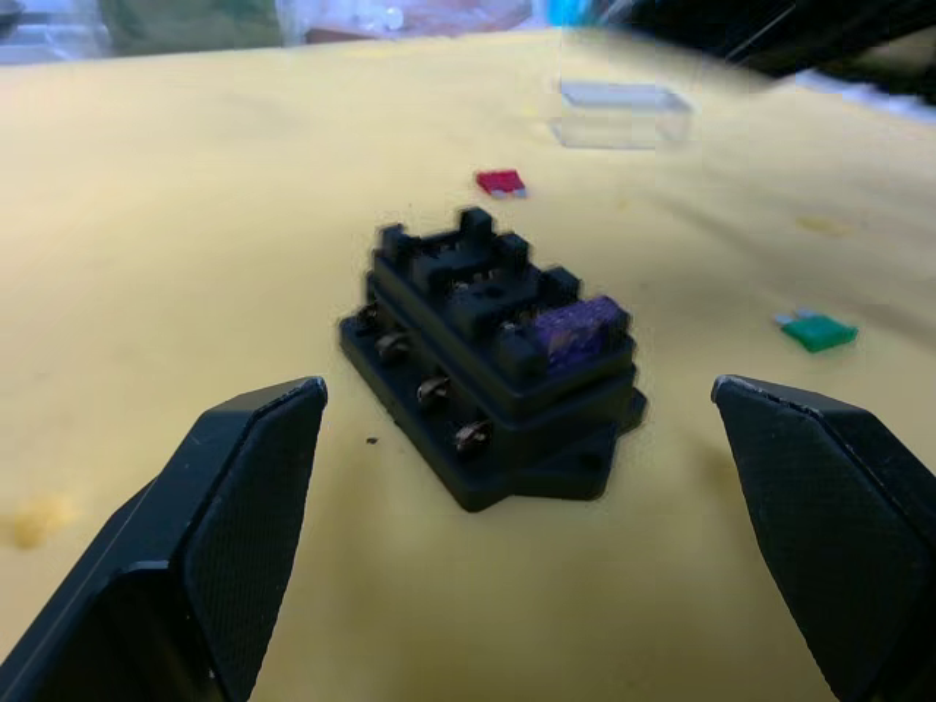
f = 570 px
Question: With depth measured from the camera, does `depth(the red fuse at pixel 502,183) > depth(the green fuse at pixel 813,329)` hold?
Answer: Yes.

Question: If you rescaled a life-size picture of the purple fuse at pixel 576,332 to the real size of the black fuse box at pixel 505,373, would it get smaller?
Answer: No.

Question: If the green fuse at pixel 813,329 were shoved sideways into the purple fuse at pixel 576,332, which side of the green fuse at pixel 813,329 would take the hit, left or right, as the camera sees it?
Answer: Left.

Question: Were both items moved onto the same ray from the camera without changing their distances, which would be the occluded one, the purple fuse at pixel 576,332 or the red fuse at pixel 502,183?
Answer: The red fuse.

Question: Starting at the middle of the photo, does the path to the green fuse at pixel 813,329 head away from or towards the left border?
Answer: Away from.

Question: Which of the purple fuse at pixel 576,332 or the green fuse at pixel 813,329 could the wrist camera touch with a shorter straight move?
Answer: The purple fuse.

